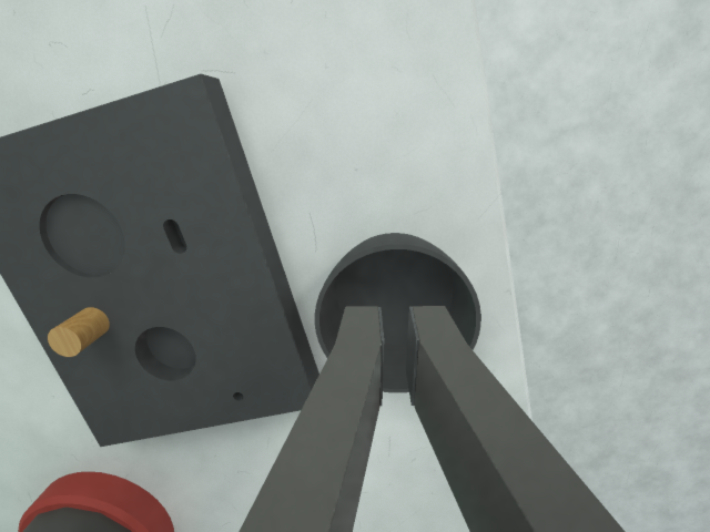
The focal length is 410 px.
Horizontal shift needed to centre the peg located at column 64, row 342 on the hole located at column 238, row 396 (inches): 3.0 inches
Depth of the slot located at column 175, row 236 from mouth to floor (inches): 0.4 inches
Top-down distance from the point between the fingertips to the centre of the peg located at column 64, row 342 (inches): 5.6 inches
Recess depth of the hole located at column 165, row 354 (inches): 0.4 inches
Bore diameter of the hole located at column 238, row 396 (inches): 0.2 inches
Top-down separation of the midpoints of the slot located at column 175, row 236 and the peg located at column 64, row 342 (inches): 2.5 inches
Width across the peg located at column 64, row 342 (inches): 0.6 inches
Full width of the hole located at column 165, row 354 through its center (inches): 1.2 inches
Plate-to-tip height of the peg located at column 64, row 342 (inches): 0.8 inches
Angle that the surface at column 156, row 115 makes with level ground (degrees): 0°
